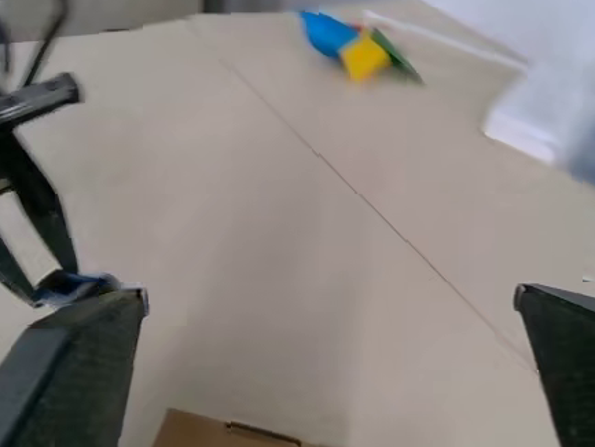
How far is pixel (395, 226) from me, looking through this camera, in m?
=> 0.439 meters.
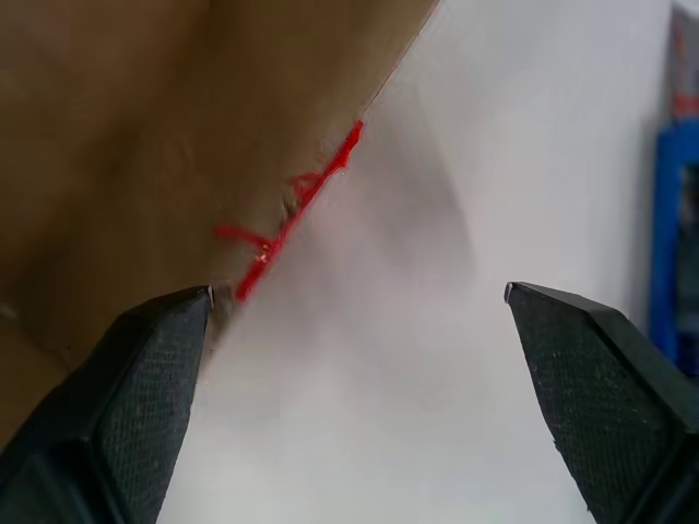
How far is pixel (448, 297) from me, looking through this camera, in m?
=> 0.122 meters.
